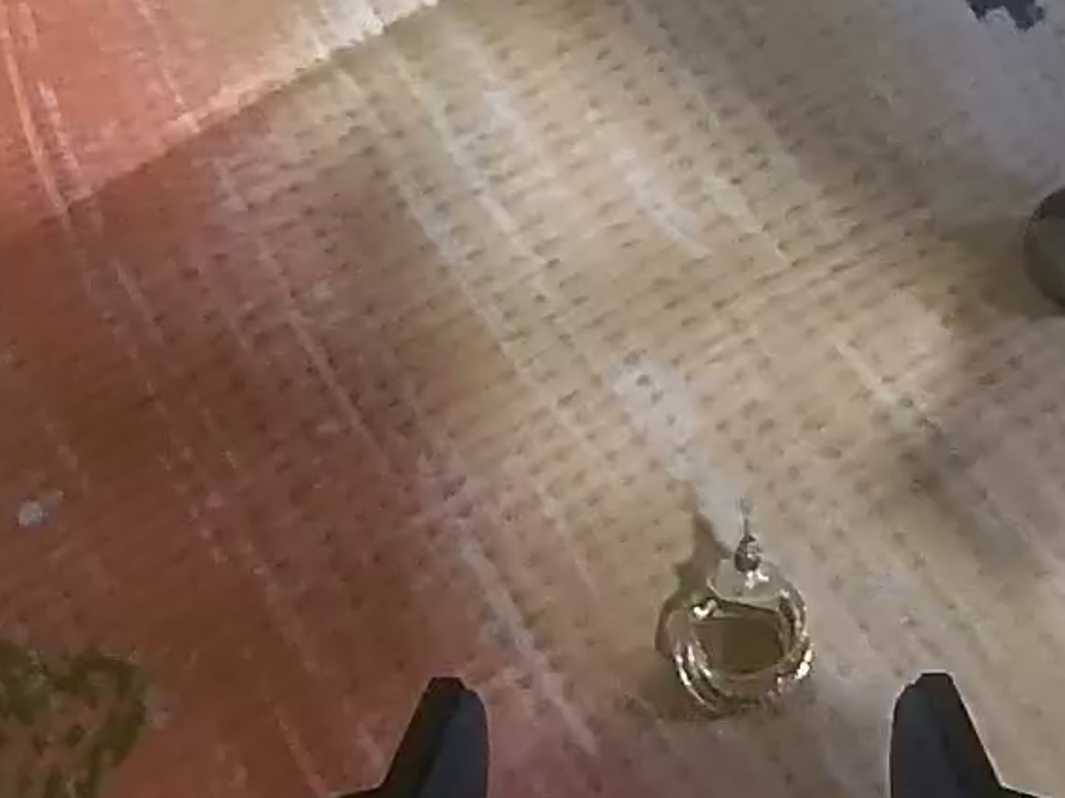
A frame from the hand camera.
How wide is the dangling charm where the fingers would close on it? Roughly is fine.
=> 2 cm
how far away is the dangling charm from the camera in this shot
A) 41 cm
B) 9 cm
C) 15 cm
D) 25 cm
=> C
